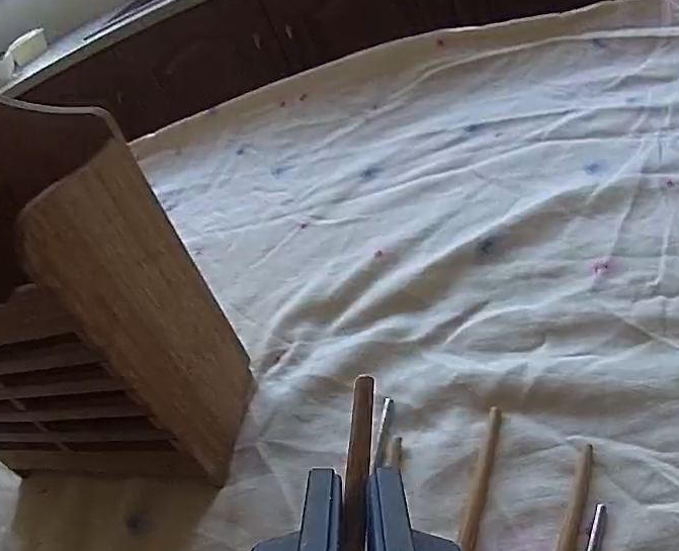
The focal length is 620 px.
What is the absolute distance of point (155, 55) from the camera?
4.107 feet

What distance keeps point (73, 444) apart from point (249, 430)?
0.082 metres

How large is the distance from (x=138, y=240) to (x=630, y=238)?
213 mm

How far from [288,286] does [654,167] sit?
207 mm

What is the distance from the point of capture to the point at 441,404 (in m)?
0.239

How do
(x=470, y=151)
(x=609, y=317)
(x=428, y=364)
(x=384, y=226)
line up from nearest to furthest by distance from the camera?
(x=609, y=317) → (x=428, y=364) → (x=384, y=226) → (x=470, y=151)

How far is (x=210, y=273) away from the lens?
376 mm

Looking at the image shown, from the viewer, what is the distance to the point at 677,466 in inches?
7.08

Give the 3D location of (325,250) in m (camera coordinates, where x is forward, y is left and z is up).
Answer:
(0.349, 0.008, 0.014)

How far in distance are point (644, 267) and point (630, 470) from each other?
10.1 cm

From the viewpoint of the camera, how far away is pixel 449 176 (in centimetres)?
36.0

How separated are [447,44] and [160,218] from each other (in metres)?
0.316

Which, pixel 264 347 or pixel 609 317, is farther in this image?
pixel 264 347

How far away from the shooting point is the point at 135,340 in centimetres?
21.5

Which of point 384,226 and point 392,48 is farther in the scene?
point 392,48

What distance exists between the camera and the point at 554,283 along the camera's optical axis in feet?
0.869

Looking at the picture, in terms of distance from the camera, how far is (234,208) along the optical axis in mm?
428

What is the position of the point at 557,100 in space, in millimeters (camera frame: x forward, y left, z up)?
(383, -142, 117)

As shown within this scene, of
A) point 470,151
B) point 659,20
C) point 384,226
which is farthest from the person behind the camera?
point 659,20

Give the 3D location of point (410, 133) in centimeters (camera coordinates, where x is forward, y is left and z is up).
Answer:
(41.5, -4.8, 9.7)

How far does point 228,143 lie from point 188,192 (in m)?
0.057

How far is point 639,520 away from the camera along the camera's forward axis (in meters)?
0.172
